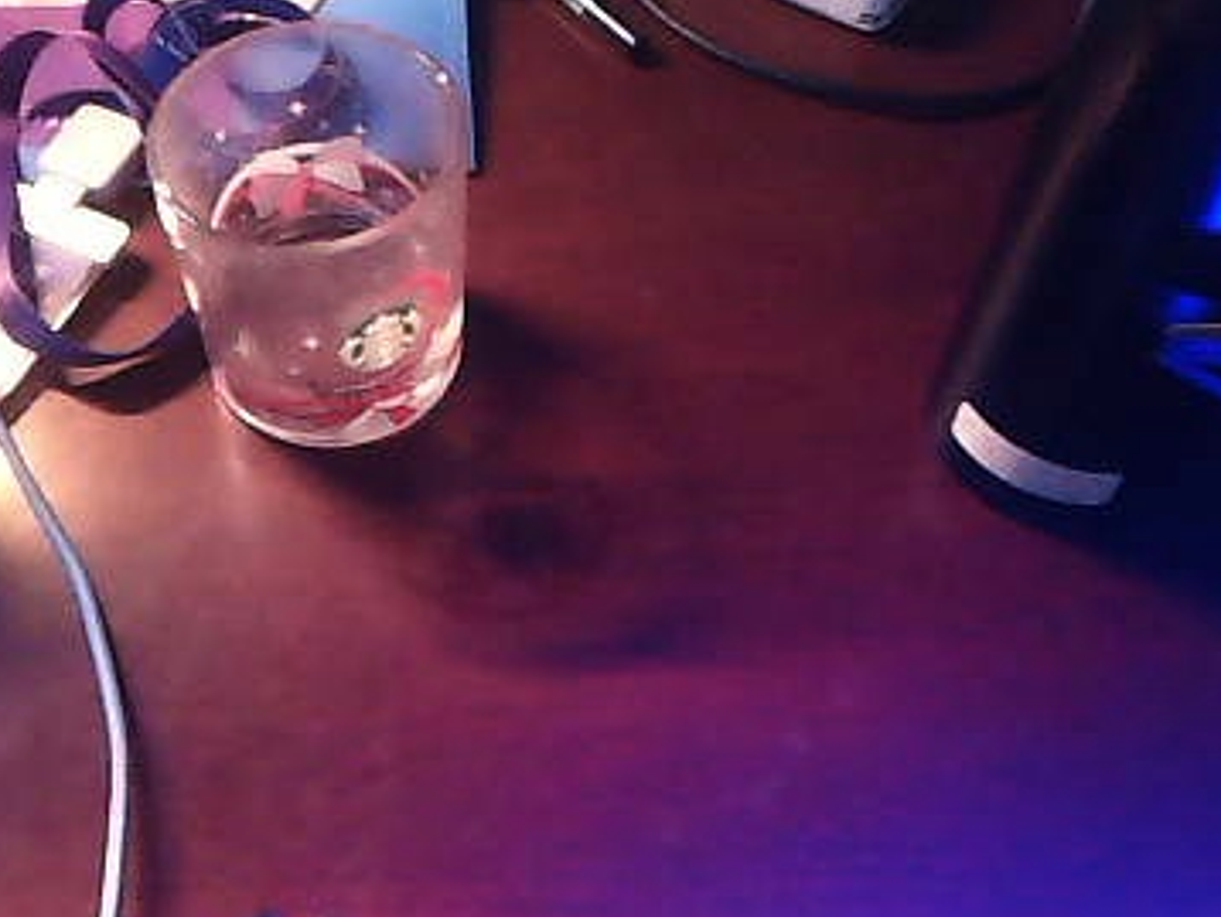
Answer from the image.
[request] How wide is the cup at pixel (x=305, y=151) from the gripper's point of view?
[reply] 2.8 inches
